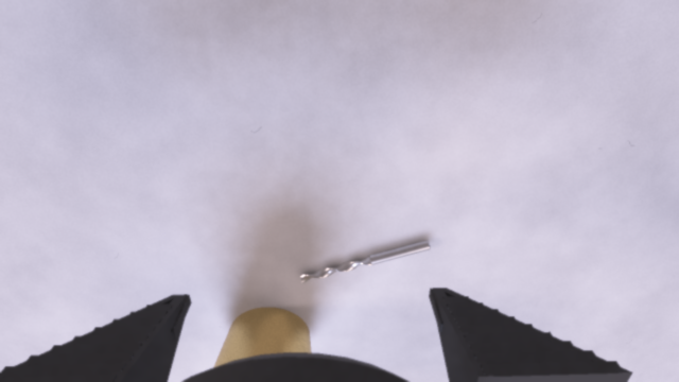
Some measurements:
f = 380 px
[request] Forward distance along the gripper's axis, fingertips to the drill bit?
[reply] Roughly 6.6 cm ahead of the tips.
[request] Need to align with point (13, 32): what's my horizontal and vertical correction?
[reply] 12.0 cm left and 7.8 cm up to line up with point (13, 32).
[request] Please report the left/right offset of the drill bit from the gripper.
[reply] Roughly 2.9 cm right for the drill bit.
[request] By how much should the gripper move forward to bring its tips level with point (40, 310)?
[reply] Looks like 6.8 cm.
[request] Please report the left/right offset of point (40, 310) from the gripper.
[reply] It's 16.9 cm left.
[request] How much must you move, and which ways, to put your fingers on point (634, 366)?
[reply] Shift 22.9 cm right, 15.1 cm down and 7.5 cm forward.
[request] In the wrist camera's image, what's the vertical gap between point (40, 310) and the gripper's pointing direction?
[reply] Estimate: 7.8 cm down.
